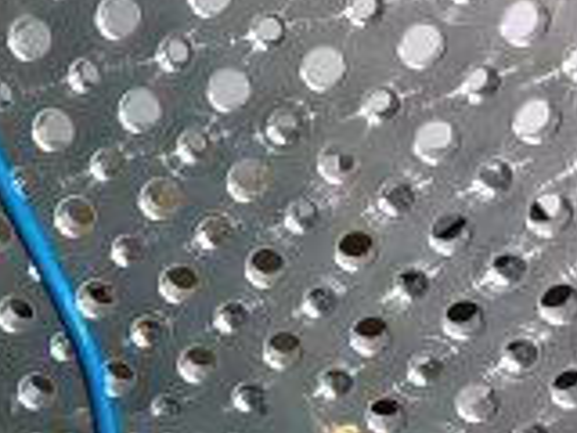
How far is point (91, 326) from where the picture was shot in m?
0.250

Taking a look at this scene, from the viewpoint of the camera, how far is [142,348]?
25.1 cm

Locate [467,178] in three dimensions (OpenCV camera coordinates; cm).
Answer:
(3.7, -0.8, 24.2)

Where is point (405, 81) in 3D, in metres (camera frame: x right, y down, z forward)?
(0.024, -0.028, 0.237)

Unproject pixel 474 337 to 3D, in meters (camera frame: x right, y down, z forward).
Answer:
(0.041, 0.027, 0.250)

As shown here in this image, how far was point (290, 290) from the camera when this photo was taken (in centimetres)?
24.7

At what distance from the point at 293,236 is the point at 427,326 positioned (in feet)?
0.119

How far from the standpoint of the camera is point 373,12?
0.235 metres

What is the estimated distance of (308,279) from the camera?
9.71 inches

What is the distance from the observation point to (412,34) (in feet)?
0.772

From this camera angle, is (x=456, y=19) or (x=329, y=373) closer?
(x=456, y=19)

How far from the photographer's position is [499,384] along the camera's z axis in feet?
0.828

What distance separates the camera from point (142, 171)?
0.241 meters

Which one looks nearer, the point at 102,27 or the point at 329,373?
the point at 102,27

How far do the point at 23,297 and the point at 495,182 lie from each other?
4.26 inches

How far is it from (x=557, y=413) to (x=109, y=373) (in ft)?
0.334

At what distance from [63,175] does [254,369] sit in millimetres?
63

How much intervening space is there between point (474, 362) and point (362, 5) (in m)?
0.082

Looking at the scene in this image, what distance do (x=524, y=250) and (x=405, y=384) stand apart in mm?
39

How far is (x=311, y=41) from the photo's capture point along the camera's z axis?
23.5 cm
